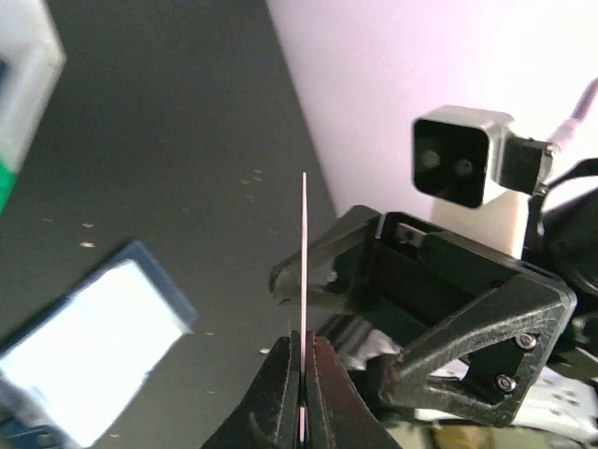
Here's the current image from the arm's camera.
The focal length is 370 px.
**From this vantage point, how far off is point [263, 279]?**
Approximately 507 millimeters.

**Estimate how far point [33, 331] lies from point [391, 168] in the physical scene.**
647 millimeters or so.

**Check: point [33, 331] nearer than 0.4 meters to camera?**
Yes

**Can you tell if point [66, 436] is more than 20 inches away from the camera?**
No

